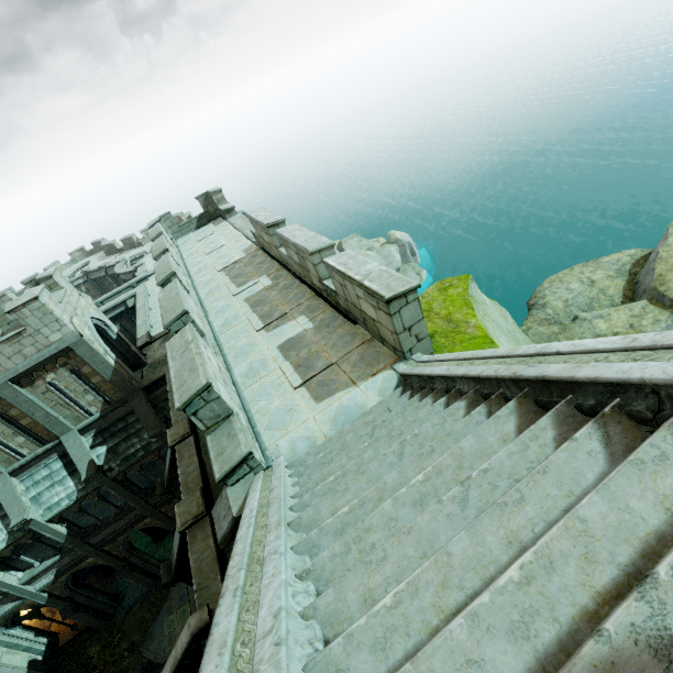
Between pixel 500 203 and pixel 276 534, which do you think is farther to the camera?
pixel 500 203

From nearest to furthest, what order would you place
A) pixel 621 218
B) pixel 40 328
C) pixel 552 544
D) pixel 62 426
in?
pixel 552 544 < pixel 40 328 < pixel 62 426 < pixel 621 218

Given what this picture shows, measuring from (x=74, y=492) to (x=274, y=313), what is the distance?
581 inches

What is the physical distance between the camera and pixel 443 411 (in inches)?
137

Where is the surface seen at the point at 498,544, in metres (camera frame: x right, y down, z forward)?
(0.81, 1.04, 1.76)

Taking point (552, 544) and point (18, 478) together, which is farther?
point (18, 478)

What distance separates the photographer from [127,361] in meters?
19.0

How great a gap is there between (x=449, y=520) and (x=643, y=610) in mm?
1095

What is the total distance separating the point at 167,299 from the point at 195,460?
19.8ft

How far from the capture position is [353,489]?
3.20 m

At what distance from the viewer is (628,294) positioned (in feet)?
37.6

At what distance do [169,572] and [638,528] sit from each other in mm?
13062

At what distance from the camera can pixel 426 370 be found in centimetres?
494

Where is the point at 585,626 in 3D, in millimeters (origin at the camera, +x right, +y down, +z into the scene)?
(906, 1054, 1283)

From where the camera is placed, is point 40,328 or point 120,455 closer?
point 40,328

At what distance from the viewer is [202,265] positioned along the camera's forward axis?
13.8m

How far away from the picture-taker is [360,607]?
1954mm

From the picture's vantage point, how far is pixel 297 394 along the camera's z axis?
643 centimetres

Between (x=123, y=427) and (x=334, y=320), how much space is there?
14152mm

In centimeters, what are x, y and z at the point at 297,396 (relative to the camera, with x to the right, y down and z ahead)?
(-71, 108, 635)

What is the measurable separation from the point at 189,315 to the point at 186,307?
188mm

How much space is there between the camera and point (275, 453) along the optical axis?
5520 mm

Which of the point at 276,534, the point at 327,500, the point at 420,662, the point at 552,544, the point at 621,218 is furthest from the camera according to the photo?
the point at 621,218
